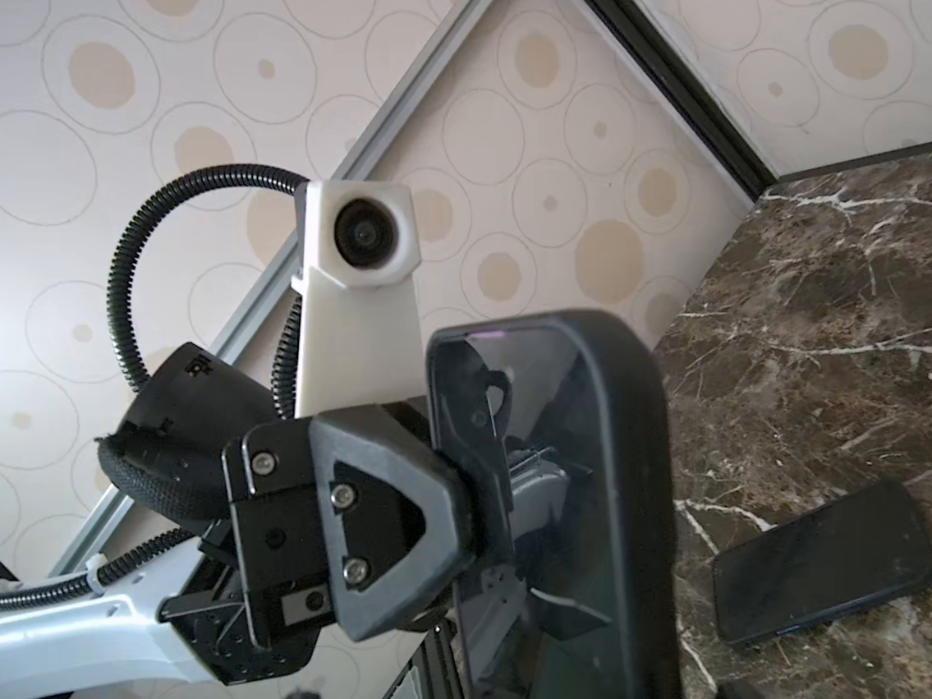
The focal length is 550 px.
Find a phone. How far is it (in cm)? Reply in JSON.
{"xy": [851, 555], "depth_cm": 35.5}
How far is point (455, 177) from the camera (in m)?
0.684
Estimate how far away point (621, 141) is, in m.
0.734
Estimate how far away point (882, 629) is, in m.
0.328
